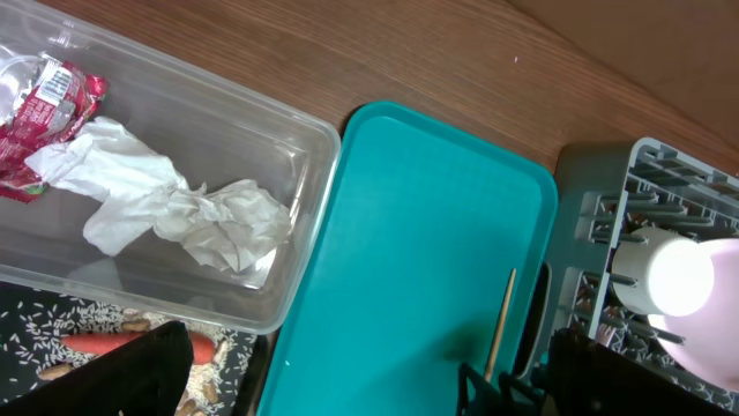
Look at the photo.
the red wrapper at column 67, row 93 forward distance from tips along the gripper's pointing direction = 9.4 inches
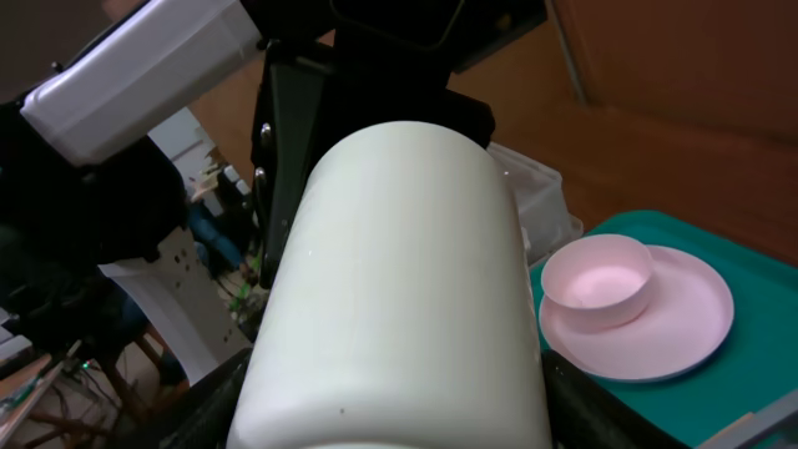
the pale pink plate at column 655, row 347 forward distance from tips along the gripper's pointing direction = 9.5 inches
